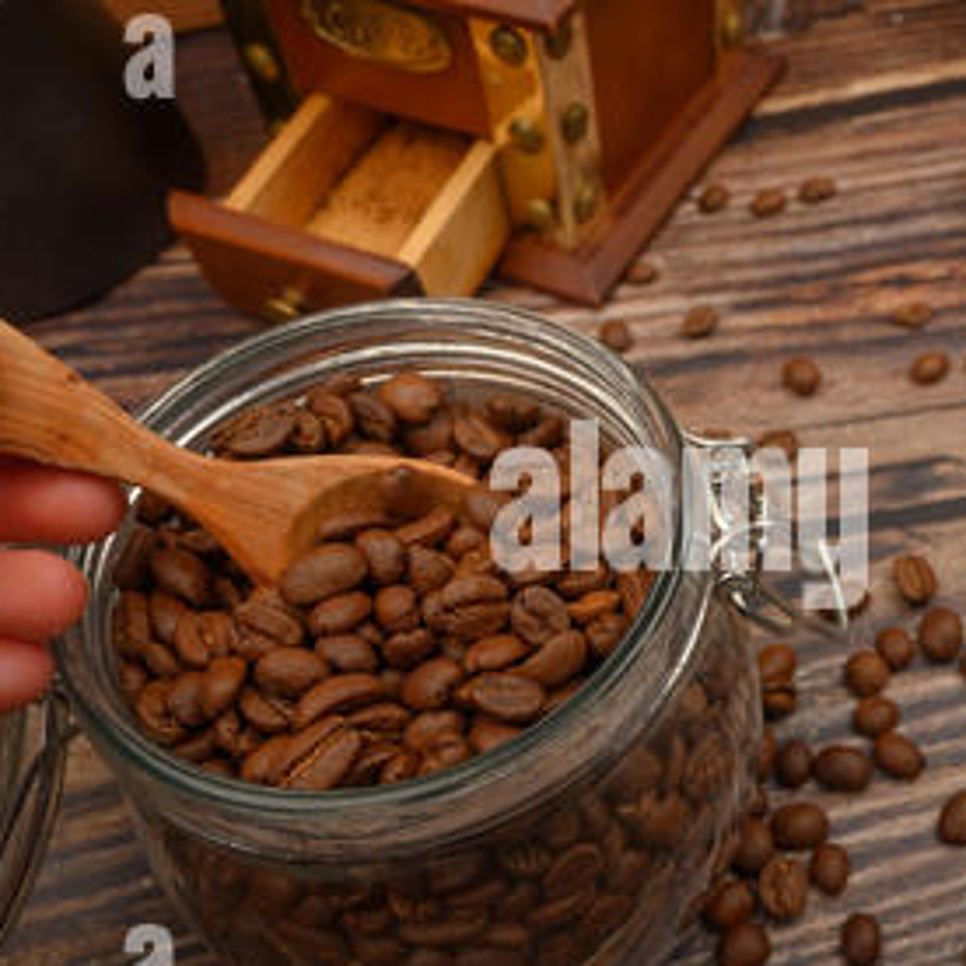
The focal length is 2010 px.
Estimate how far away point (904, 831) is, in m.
0.374
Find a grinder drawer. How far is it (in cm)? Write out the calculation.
Location: (351, 215)
Edge pixels: (187, 239), (502, 190)
Apparent span = √((502 - 187)² + (239 - 190)²) = 319 px
Physical span ≈ 6.8 cm
Distance from the camera = focal length · physical span / apparent span = 2010 · 6.8 / 319 = 42.8 cm
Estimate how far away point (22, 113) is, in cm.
39.7
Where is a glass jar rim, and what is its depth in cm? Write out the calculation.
Location: (474, 768)
Edge pixels: (110, 747), (649, 390)
Apparent span = √((649 - 110)² + (747 - 390)²) = 647 px
Physical span ≈ 9.3 cm
Distance from the camera = focal length · physical span / apparent span = 2010 · 9.3 / 647 = 28.9 cm
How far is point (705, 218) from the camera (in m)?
0.467
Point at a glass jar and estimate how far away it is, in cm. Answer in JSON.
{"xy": [491, 827], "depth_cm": 29.1}
